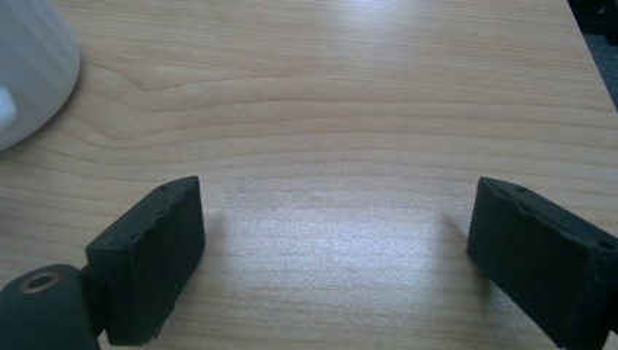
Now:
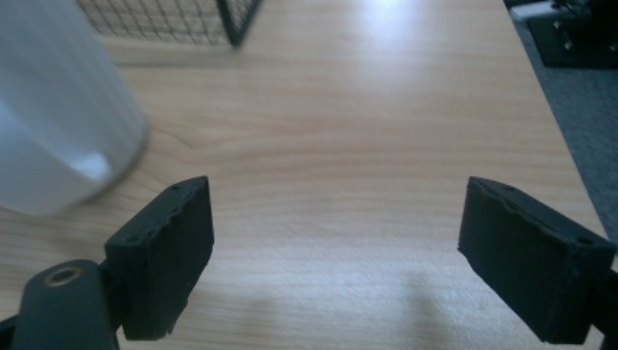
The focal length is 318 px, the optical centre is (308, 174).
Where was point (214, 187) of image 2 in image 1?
[176, 143]
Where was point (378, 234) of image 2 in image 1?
[387, 205]
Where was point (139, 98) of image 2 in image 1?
[73, 22]
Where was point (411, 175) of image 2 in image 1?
[428, 132]
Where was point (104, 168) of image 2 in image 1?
[12, 111]
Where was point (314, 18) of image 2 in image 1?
out of view
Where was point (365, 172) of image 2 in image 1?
[370, 127]
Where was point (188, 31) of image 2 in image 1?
out of view
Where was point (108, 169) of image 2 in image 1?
[22, 114]
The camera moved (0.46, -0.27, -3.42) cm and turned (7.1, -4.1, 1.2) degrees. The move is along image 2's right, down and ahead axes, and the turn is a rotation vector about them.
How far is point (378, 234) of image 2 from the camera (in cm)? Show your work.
Same point in image 1: (387, 205)
Lens distortion: small
With the camera's turn undone = (387, 205) rotated by (-7.1, 4.1, -1.2) degrees = (415, 245)
Parallax in x = 415 − 378 = 37 px
Pixels from centre = 415 − 308 = 107 px
Depth = (focal length × move right − pixels from centre × move ahead) / parallax = (318 × 0.46 − 107 × (-3.42)) / 37 = (146.28 − (-365.94)) / 37 = 512.22 / 37 = 13.8 cm
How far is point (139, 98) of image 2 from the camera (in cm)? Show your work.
Same point in image 1: (73, 22)
Lens distortion: small
With the camera's turn undone = (73, 22) rotated by (-7.1, 4.1, -1.2) degrees = (114, 78)
Parallax in x = 114 − 139 = -25 px
Pixels from centre = 114 − 308 = -194 px
Depth = (focal length × move right − pixels from centre × move ahead) / parallax = (318 × 0.46 − (-194) × (-3.42)) / (-25) = (146.28 − 663.48) / (-25) = -517.2 / (-25) = 20.7 cm
